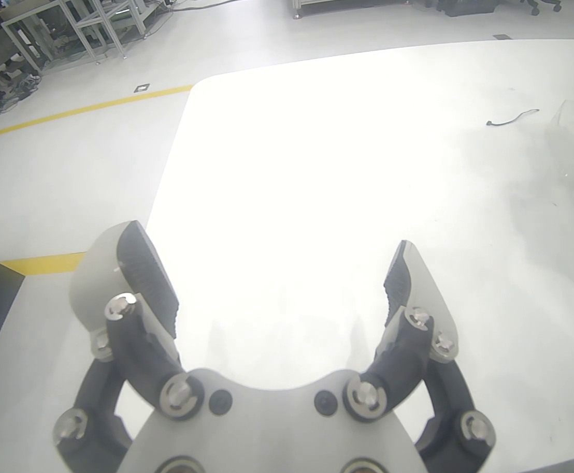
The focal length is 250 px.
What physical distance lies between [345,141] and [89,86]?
3.123m

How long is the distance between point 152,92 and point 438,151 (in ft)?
7.856

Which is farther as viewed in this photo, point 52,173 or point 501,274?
point 52,173

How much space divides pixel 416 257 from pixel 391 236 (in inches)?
5.75

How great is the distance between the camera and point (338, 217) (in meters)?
0.259

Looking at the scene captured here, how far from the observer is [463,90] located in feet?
1.193

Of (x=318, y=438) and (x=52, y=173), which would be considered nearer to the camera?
(x=318, y=438)

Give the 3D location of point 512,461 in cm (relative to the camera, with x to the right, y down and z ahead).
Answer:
(14.2, 14.2, 14.3)

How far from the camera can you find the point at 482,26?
75.86 inches

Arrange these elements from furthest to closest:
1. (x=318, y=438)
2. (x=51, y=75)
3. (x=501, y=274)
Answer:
(x=51, y=75) > (x=501, y=274) > (x=318, y=438)

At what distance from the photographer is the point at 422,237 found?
0.776 ft

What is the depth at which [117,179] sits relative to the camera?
1431 mm

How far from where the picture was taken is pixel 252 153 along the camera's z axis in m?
0.328

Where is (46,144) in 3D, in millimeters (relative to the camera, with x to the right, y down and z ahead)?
(-1933, -740, 1786)

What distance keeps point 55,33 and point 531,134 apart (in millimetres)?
4957

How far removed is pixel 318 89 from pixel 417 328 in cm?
42.1

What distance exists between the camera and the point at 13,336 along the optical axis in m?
1.010

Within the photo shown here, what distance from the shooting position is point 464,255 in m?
0.222

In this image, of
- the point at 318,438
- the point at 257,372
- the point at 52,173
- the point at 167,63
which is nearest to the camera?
the point at 318,438

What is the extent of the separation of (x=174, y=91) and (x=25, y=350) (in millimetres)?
1959

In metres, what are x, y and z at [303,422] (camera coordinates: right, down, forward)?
(0.004, 0.044, 0.058)

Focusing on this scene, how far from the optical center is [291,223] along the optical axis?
0.260m

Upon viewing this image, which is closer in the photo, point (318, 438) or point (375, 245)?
point (318, 438)
